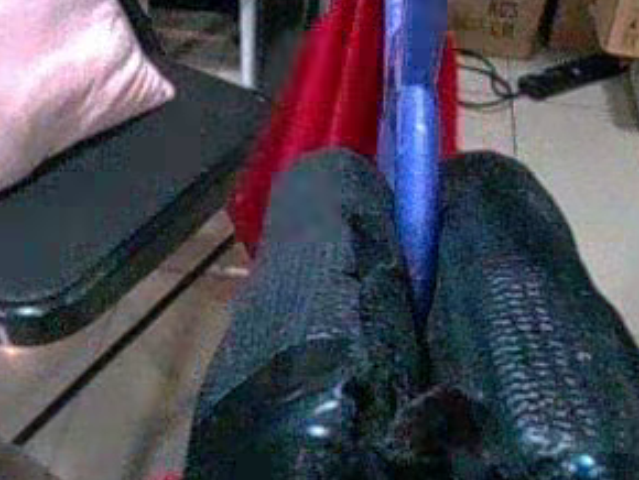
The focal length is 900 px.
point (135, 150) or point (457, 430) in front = Point (457, 430).
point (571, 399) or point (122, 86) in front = Point (571, 399).
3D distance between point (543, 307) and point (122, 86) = 33 inches.
